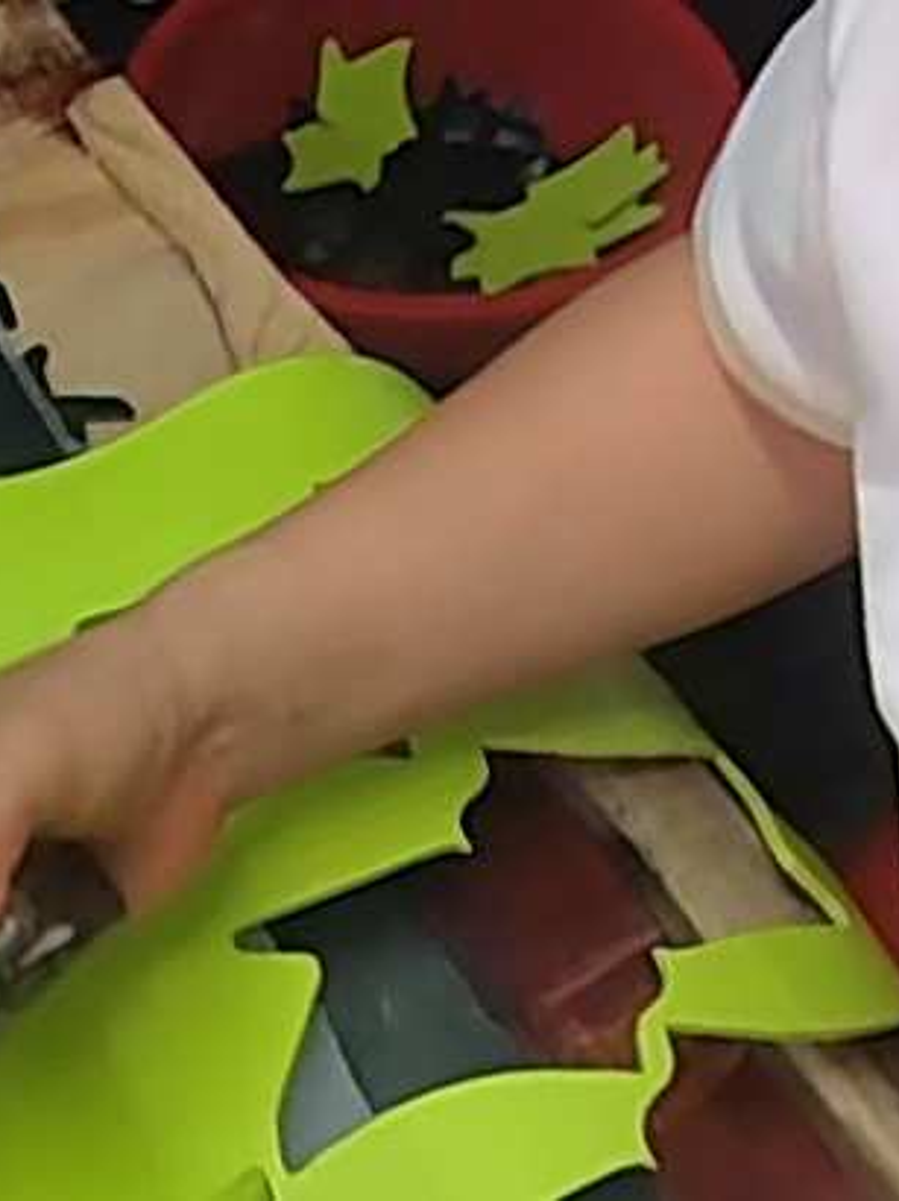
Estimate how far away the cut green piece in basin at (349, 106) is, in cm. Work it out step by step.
Endpoints: (331, 37), (331, 186)
True size: about 11.0 cm
Apparent size = 186 - 37 = 149 px
Focal length: about 1790 px
Depth = focal length * true size / apparent size = 1790 * 11.0 / 149 = 132.1 cm
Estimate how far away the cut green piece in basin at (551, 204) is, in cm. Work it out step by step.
Endpoints: (450, 273), (668, 165)
True size: about 16.9 cm
Apparent size = sqrt((668 - 450)^2 + (273 - 165)^2) = 243 px
Depth = focal length * true size / apparent size = 1790 * 16.9 / 243 = 124.5 cm
